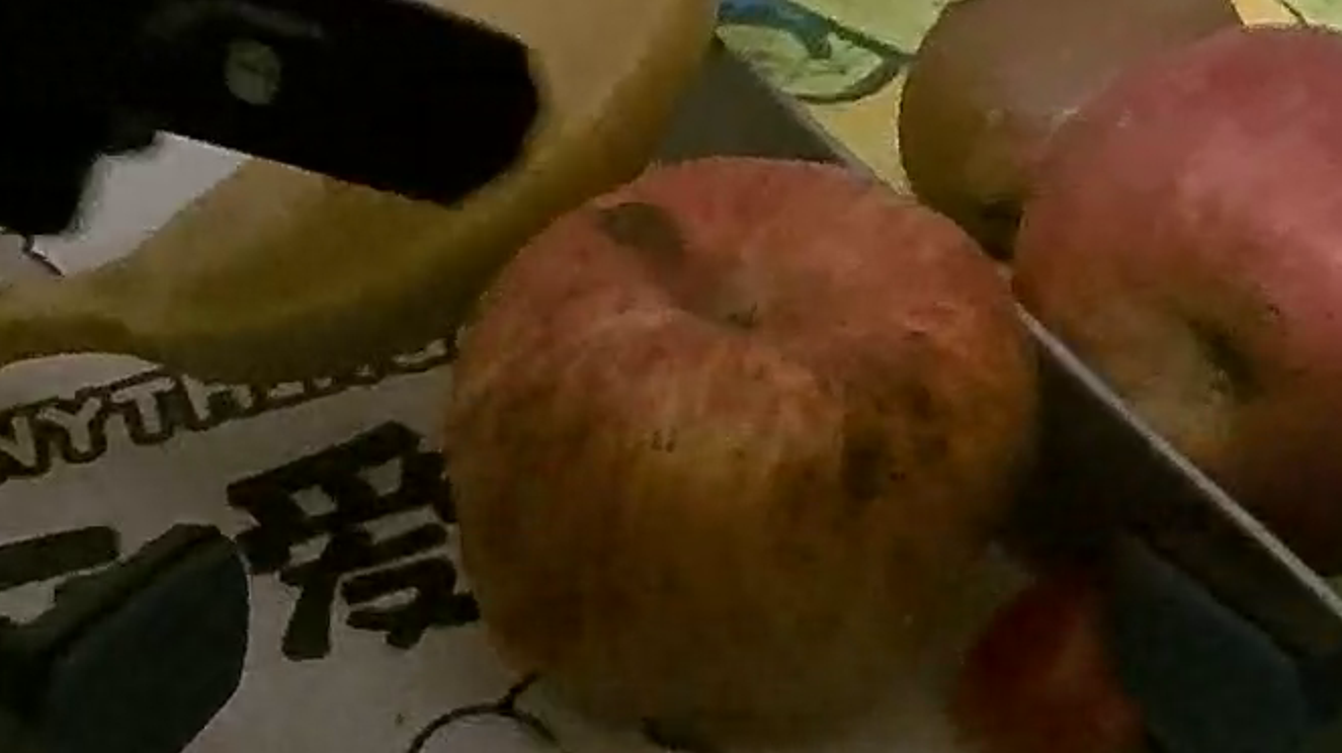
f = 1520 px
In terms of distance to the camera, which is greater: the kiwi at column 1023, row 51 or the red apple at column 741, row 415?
The kiwi.
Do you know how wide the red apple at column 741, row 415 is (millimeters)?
Approx. 58 mm.
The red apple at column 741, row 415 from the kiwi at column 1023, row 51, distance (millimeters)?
Approx. 100 mm.
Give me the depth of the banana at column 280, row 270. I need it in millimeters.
Approx. 180 mm.
